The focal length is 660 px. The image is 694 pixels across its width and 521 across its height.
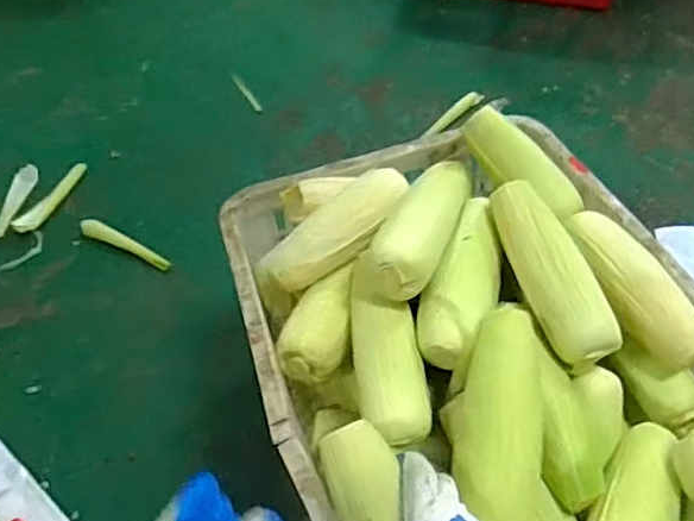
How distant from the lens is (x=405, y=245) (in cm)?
59.4

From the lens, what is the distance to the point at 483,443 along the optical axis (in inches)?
21.25

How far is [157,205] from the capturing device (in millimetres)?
1251

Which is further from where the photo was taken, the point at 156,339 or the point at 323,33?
the point at 323,33

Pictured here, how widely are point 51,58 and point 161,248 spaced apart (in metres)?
0.755

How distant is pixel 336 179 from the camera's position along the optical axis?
774 mm

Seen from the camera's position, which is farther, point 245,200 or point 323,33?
point 323,33

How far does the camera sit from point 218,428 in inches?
37.09

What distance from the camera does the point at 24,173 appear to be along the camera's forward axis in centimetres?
136.4

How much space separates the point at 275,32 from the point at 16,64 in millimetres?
608

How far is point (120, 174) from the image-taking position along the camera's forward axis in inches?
52.61

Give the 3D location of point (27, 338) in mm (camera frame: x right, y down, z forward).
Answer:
(-479, 116, 1078)

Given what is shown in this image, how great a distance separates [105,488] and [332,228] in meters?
0.477

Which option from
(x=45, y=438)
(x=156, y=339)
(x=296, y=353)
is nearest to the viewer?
(x=296, y=353)

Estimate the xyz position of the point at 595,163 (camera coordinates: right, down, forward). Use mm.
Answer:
(551, -214, 1392)

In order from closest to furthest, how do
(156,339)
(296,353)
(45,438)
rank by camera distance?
(296,353), (45,438), (156,339)

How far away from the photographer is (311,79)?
1533mm

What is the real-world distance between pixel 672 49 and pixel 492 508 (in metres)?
1.520

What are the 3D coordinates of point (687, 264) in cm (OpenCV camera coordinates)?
(61.2, 0.8, 112.2)

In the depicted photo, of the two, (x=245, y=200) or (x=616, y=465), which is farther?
(x=245, y=200)

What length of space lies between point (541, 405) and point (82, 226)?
3.064 ft

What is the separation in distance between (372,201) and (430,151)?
181 millimetres

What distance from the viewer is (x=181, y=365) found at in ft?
3.344
